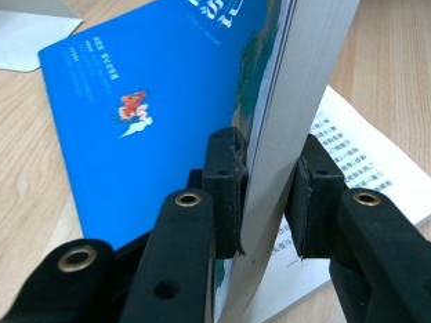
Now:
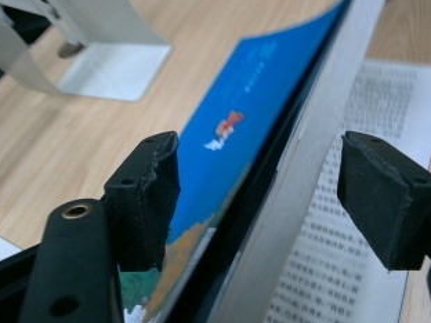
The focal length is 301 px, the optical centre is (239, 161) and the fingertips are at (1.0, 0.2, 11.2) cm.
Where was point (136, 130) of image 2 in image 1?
[26, 102]
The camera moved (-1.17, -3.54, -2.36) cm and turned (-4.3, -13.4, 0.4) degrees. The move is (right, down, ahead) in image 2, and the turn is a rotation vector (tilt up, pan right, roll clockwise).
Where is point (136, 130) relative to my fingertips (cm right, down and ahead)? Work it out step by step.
Match in image 1: (26, 102)
Lens distortion: small
Without the rotation = (26, 102) rotated by (4.3, 13.4, -0.4) degrees = (115, 88)
Shift in y = 88 - 130 = -42 px
Pixels from centre = 88 - 161 = -73 px
Depth = (focal length × move down - pixels from centre × move ahead) / shift = (301 × (-3.54) - (-73) × (-2.36)) / (-42) = (-1065.54 - 172.28) / (-42) = -1237.82 / (-42) = 29.5 cm
Right of the camera = (x - centre x) × depth / focal length = (136 - 239) × 29.5 / 301 = -10.1 cm
Down from the camera = (y - centre y) × depth / focal length = (130 - 161) × 29.5 / 301 = -3.0 cm
From the fingertips = (right, down, depth) - fingertips = (-10.1, -3.0, 29.5) - (1.0, 0.2, 11.2) = (-11.1, -3.2, 18.3) cm
Would closing now pinch that exact spot? no
